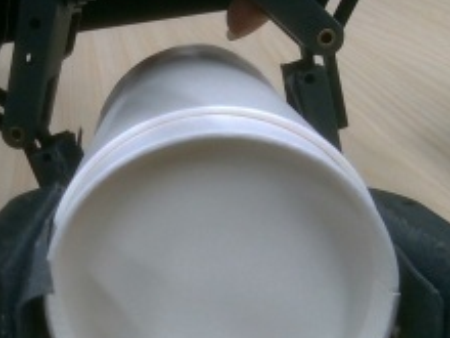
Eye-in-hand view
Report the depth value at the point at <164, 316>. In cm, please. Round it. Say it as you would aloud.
seven centimetres

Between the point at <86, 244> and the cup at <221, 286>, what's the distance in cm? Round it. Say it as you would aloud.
two centimetres

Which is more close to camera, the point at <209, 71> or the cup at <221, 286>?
the cup at <221, 286>

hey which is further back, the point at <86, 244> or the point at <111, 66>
the point at <111, 66>

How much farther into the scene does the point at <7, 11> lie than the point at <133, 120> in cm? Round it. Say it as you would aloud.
five centimetres

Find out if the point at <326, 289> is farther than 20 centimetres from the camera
no

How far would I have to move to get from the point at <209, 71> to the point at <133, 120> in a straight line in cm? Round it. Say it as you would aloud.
three centimetres

